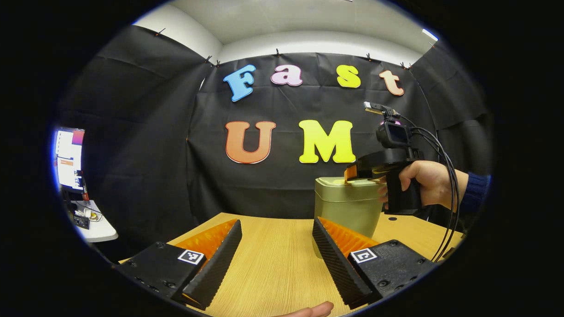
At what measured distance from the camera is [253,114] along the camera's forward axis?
865 millimetres

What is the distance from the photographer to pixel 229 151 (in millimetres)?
807

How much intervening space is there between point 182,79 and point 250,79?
47.6cm

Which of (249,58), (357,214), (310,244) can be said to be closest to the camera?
(357,214)

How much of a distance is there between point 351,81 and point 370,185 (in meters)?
0.90

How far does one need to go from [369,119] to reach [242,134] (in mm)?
792

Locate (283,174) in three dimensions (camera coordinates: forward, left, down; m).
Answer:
(0.801, -0.010, 0.100)

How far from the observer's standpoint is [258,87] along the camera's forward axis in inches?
34.47

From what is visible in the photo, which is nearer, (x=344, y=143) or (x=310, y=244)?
(x=310, y=244)

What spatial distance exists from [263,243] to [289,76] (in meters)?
1.09

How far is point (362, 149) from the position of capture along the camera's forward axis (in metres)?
0.77

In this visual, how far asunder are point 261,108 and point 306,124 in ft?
1.00

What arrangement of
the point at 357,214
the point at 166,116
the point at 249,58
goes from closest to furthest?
the point at 357,214
the point at 166,116
the point at 249,58

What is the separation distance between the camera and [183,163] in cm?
71.6

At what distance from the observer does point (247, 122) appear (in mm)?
855

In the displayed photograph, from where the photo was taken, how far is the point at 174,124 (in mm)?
658

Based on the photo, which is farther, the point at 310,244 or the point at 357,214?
the point at 310,244

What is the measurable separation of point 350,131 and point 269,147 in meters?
0.49

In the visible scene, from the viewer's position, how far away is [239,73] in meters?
0.87

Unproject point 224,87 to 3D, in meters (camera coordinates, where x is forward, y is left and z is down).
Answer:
(0.865, 0.397, -0.566)

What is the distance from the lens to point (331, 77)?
83.9 cm

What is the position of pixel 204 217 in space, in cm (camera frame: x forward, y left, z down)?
(75.5, 48.4, 42.0)

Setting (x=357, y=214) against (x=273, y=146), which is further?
(x=273, y=146)
